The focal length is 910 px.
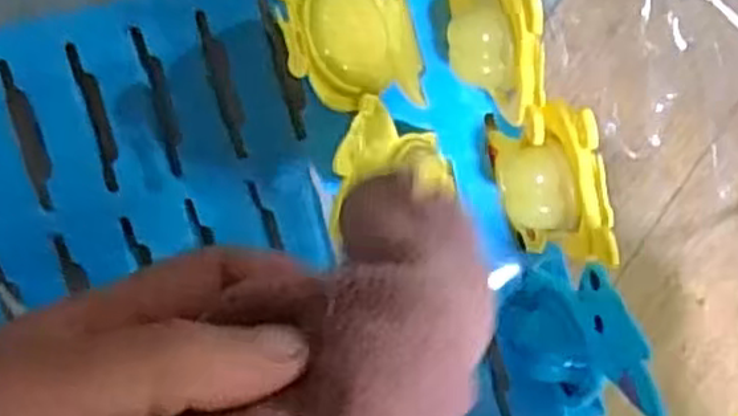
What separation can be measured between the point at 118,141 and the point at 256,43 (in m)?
0.07

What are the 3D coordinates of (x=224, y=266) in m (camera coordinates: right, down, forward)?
(-0.033, 0.014, 0.209)

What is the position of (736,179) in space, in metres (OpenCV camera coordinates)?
(0.174, -0.013, 0.430)

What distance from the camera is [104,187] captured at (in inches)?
14.27

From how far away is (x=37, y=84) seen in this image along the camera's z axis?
35.8 centimetres

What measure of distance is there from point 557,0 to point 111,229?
0.22 m

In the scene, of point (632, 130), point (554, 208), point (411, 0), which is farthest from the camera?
point (632, 130)

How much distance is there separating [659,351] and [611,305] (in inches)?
4.44

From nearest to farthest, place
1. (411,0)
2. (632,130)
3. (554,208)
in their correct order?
(554,208)
(411,0)
(632,130)

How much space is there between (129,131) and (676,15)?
9.73 inches

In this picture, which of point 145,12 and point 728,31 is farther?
point 728,31

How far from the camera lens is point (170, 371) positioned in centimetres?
16.7

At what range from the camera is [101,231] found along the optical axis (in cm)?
36.1

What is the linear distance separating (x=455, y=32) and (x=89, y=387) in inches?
8.99

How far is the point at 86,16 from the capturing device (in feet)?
1.18

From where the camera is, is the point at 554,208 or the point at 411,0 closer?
the point at 554,208

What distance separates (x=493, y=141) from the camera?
38.5 cm

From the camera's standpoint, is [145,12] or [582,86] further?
[582,86]

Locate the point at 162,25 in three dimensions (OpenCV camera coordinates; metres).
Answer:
(-0.082, -0.073, 0.363)

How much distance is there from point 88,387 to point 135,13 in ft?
0.76

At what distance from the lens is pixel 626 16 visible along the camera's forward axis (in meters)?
0.41

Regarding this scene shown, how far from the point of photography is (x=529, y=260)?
391 millimetres

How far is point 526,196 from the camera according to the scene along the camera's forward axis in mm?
346
